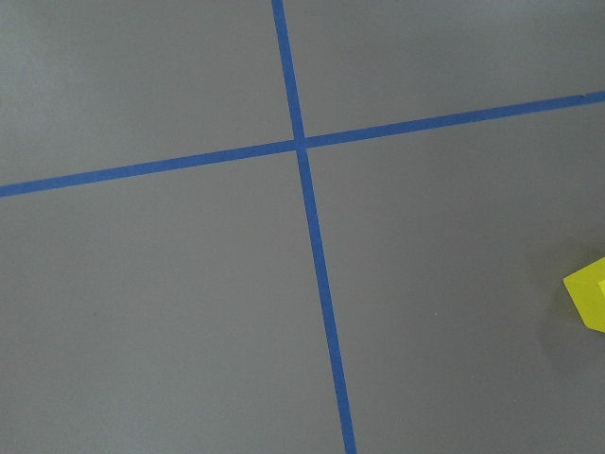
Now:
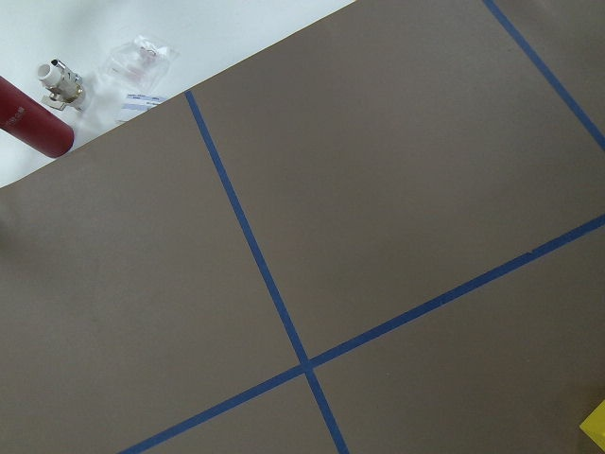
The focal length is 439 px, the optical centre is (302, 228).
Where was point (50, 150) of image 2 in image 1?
out of view
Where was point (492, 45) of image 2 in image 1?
out of view
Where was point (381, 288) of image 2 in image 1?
[412, 83]
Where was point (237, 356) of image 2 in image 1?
[221, 109]
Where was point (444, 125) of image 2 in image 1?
out of view
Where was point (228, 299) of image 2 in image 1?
[226, 39]
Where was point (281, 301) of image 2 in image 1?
[290, 62]
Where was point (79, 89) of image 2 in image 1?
out of view
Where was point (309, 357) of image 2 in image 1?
[307, 135]
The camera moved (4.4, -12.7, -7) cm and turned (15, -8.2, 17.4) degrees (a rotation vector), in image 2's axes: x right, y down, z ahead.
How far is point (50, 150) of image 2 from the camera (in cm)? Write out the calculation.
Same point in image 1: out of view, so can't triangulate
Depth by eye: about 72.4 cm
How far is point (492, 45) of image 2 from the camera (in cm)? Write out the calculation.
Same point in image 1: out of view, so can't triangulate
Depth by eye: about 54.0 cm
